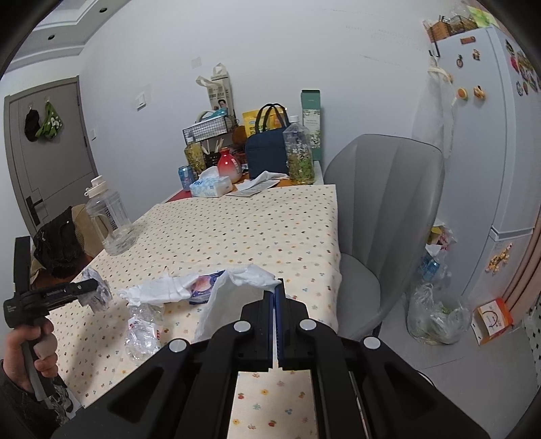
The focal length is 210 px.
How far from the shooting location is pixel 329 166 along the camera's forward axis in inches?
29.03

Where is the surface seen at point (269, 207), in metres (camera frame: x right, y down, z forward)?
(-0.002, -0.064, 0.553)

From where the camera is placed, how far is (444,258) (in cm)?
78.0

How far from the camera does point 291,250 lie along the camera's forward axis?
14.95 inches

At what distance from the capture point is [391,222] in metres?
0.560

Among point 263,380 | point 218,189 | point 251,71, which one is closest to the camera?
point 263,380

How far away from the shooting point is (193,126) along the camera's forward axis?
0.911 meters

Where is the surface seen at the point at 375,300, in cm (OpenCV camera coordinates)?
(32.9, 21.7, 56.7)

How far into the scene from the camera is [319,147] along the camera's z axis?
0.922 metres

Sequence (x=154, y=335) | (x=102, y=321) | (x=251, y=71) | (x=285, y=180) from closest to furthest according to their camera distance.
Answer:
1. (x=154, y=335)
2. (x=102, y=321)
3. (x=285, y=180)
4. (x=251, y=71)

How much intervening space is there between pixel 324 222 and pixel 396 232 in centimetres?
26.8

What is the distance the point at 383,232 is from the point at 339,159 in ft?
1.031

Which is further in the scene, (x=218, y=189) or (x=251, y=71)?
(x=251, y=71)

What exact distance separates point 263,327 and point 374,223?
67.1cm

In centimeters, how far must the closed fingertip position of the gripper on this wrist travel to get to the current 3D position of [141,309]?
22.6

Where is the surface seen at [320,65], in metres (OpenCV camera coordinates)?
(0.241, -0.807, 0.746)

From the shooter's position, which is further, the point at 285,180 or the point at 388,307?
the point at 285,180

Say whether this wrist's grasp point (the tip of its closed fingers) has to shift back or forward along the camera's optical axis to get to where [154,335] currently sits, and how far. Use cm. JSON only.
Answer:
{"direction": "forward", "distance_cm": 8.4}

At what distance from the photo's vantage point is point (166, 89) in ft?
3.066

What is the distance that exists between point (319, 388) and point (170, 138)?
1380mm

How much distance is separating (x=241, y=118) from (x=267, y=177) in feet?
1.624

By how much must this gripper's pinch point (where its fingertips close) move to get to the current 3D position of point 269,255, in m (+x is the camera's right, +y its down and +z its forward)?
(-0.003, 0.006, 0.250)

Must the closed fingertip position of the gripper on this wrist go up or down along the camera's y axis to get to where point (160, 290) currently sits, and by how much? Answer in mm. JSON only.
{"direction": "down", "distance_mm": 50}

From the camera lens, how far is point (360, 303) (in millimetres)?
576

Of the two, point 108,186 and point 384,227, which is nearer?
point 108,186

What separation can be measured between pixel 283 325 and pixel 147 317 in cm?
24.2

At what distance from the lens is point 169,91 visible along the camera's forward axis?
0.937 m
